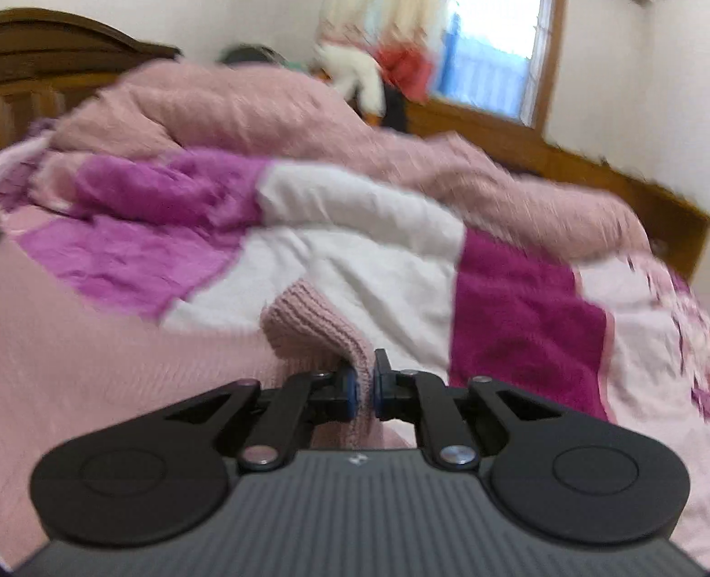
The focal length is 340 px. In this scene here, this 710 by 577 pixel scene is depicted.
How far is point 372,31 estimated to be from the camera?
1.846 metres

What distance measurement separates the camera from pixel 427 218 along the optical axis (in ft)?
1.375

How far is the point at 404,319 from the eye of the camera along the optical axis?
331mm

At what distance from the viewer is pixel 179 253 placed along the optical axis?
410 mm

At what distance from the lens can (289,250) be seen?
0.406m

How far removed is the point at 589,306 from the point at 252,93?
709 millimetres

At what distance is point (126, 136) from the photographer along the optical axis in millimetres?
507

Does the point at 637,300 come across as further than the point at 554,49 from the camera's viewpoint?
No

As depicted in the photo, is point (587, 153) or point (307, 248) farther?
point (587, 153)

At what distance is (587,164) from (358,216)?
1.924 meters

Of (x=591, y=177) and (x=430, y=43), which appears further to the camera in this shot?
(x=430, y=43)

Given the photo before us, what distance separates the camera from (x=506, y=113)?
7.074 feet

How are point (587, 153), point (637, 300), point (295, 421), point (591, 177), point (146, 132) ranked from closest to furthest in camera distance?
point (295, 421) → point (637, 300) → point (146, 132) → point (591, 177) → point (587, 153)

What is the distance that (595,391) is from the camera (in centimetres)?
26.7

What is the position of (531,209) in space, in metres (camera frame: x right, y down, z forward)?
(0.253, -0.112, 0.428)

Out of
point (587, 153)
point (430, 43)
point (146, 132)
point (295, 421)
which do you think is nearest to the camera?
point (295, 421)

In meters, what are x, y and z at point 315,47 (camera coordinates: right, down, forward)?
(-0.294, -1.724, 1.967)

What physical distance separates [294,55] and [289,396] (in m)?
2.676

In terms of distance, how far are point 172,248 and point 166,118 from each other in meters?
0.359

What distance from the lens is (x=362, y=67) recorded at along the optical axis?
1.751 meters

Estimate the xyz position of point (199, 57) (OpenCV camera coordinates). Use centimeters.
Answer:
(-102.5, -149.0, 164.6)

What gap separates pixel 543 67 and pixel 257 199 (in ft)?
8.125

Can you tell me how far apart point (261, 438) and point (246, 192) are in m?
0.441
